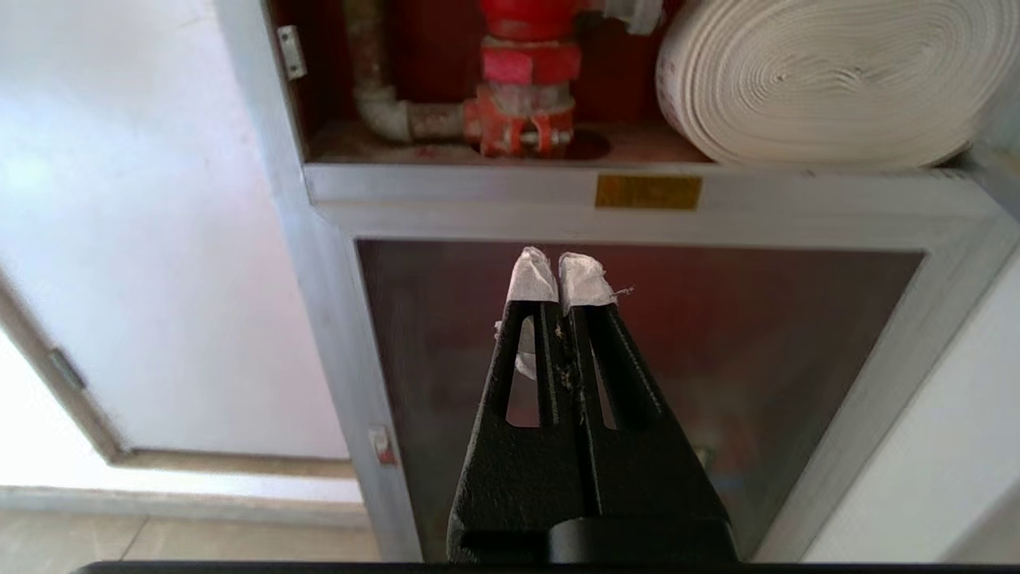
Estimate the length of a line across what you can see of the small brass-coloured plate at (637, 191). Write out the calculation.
Physical size ≈ 9.6 cm
Opposite edges: (595, 191), (703, 192)
Size in the image = √((703 - 595)² + (192 - 191)²) = 108 px
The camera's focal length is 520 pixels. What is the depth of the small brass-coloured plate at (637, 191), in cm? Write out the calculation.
Depth = focal length · physical size / size in the image = 520 · 9.6 / 108 = 46.2 cm
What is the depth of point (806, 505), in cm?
75.0
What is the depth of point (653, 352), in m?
0.58
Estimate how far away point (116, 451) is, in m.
1.15
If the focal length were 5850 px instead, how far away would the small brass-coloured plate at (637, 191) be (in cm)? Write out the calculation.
Depth = focal length · physical size / size in the image = 5850 · 9.6 / 108 = 520.0 cm
